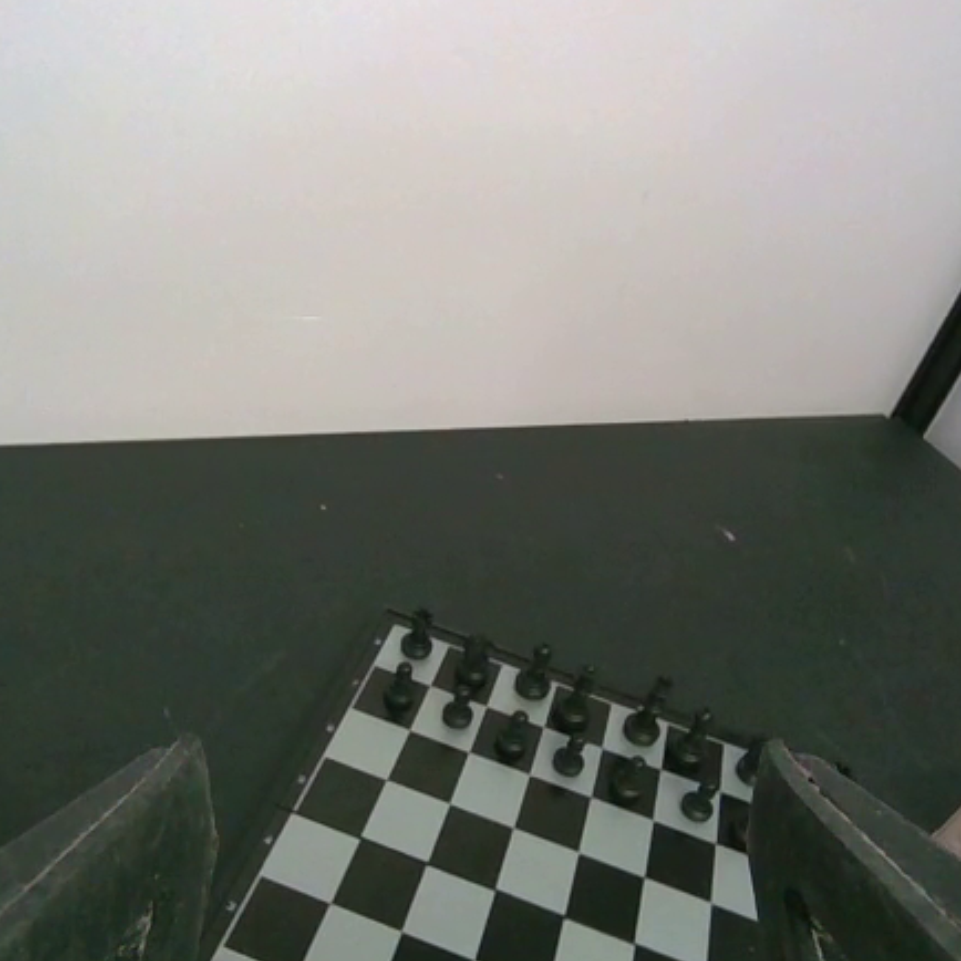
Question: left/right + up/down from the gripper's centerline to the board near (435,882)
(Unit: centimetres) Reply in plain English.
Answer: 2.2 cm to the left and 23.7 cm down in the end effector's frame.

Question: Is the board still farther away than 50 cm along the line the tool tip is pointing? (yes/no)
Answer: No

